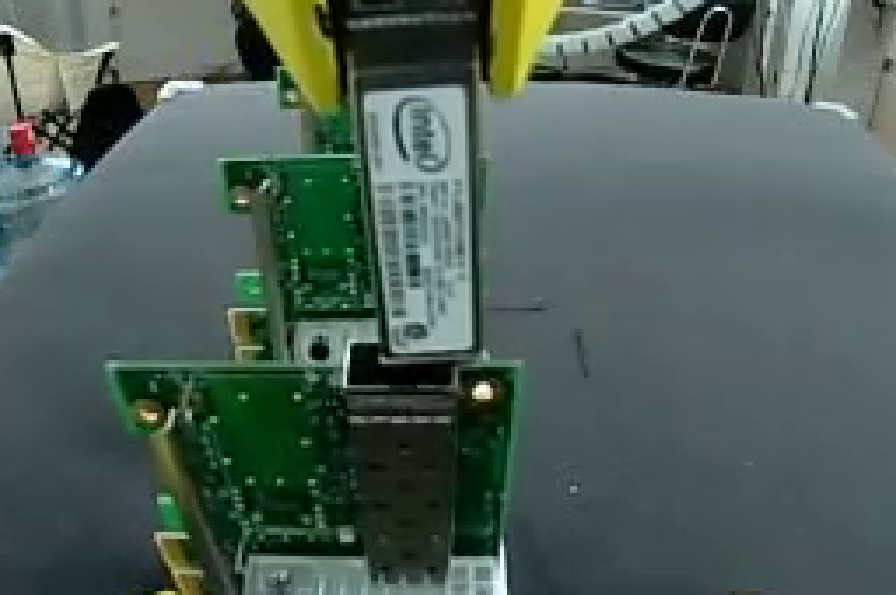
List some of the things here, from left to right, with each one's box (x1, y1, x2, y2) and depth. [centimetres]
- green circuit board: [108, 364, 518, 560], 12.1 cm
- green circuit board: [224, 154, 378, 322], 17.6 cm

